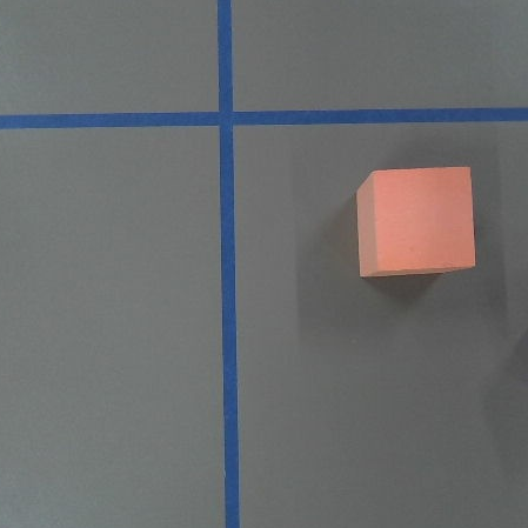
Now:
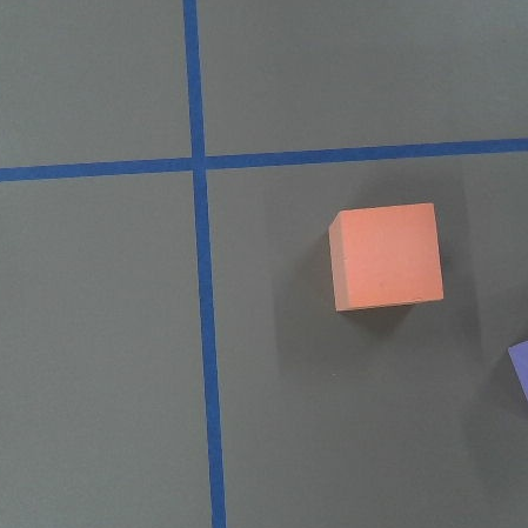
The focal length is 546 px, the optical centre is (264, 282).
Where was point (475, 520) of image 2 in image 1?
[490, 493]
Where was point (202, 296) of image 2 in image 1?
[224, 256]
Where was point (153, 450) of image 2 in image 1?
[168, 409]
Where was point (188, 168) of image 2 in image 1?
[215, 123]
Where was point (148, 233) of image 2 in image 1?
[171, 188]
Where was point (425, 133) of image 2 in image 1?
[461, 97]
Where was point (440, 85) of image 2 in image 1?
[479, 47]
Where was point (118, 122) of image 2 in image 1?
[144, 72]
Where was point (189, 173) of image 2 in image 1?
[216, 128]
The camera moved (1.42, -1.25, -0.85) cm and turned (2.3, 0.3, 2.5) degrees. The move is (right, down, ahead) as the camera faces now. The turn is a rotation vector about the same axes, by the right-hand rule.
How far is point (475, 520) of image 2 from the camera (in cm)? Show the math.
Match in image 1: (490, 493)
Lens distortion: small
Without the rotation = (490, 493) rotated by (-2.3, -0.3, -2.5) degrees = (500, 508)
Parallax in x = 500 - 475 = 25 px
Pixels from centre = 500 - 264 = 236 px
Depth = (focal length * move right - pixels from centre * move ahead) / parallax = (546 * 1.42 - 236 * (-0.85)) / 25 = (775.32 - (-200.6)) / 25 = 975.92 / 25 = 39.0 cm
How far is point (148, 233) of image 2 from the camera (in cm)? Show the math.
Match in image 1: (171, 188)
Lens distortion: small
Without the rotation = (171, 188) rotated by (-2.3, -0.3, -2.5) degrees = (165, 215)
Parallax in y = 215 - 233 = -18 px
Pixels from centre = 215 - 282 = -67 px
Depth = (focal length * move down - pixels from centre * move ahead) / parallax = (546 * (-1.25) - (-67) * (-0.85)) / (-18) = (-682.5 - 56.95) / (-18) = -739.45 / (-18) = 41.1 cm
